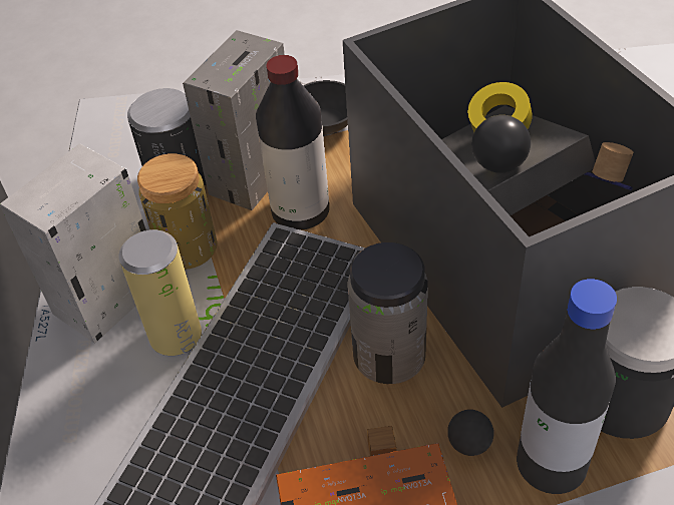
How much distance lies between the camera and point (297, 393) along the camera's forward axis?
81.6cm

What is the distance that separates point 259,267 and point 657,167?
397mm

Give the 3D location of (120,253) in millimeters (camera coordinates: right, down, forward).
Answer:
(-194, 0, 789)

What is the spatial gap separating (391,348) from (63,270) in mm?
307

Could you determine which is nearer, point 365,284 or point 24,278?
point 365,284

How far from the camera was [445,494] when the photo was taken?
0.676m

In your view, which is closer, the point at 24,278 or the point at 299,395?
the point at 299,395

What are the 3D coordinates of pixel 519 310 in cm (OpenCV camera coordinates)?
(14.4, 4.6, 70.6)

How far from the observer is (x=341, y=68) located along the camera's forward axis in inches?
101.82

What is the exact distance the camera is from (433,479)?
2.247 ft

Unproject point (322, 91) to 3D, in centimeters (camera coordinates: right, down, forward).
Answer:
(-1.8, -20.1, 110.4)

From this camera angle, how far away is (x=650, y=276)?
769 millimetres

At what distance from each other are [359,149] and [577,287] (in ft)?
1.161

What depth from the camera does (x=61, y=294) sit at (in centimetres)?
85.0

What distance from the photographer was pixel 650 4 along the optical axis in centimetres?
270.0

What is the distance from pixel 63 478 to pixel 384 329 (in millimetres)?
319

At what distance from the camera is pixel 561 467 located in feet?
2.362

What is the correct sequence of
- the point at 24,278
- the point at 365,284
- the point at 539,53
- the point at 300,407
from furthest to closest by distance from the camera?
the point at 24,278 → the point at 539,53 → the point at 300,407 → the point at 365,284

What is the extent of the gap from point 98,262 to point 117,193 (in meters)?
0.071

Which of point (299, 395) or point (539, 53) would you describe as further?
point (539, 53)

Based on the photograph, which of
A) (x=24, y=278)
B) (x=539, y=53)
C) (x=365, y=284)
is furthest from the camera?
(x=24, y=278)

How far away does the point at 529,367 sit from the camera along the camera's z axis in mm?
782

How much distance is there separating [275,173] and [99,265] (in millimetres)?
203
